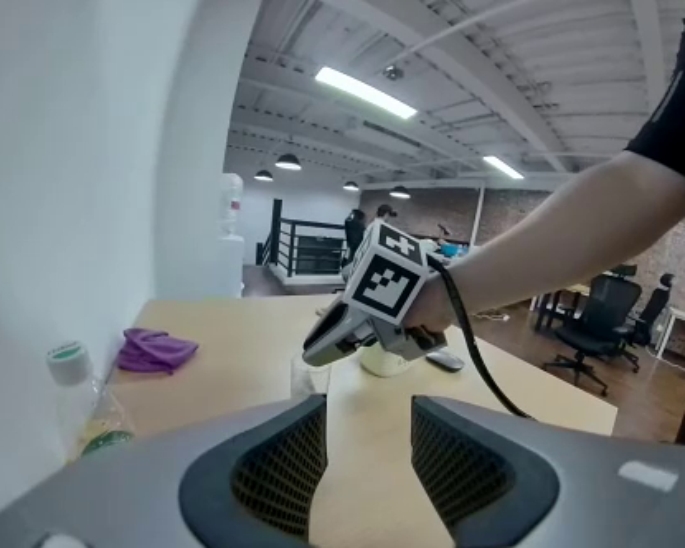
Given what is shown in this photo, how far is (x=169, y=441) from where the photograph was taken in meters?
0.07

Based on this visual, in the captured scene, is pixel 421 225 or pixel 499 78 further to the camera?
pixel 421 225

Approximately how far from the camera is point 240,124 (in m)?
4.23

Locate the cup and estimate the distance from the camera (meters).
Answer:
(311,380), 0.323 meters

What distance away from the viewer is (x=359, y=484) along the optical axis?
0.872 ft

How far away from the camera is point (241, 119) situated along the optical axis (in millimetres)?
4147

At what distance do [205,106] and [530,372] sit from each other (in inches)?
59.66

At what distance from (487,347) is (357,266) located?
26.31 inches

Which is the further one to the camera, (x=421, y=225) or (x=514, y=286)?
(x=421, y=225)

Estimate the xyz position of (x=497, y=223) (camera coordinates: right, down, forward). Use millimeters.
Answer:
(3139, -1054, 4479)

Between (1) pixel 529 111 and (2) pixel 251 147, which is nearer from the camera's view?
(1) pixel 529 111

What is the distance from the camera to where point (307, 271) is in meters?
3.82

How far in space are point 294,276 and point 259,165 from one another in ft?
9.94

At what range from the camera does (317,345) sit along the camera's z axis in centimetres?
29.9

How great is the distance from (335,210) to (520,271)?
540.5cm

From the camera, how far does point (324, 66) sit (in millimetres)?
1812

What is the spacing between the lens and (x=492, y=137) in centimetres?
350.0

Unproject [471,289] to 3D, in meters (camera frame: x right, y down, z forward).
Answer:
(0.137, 0.016, 0.245)
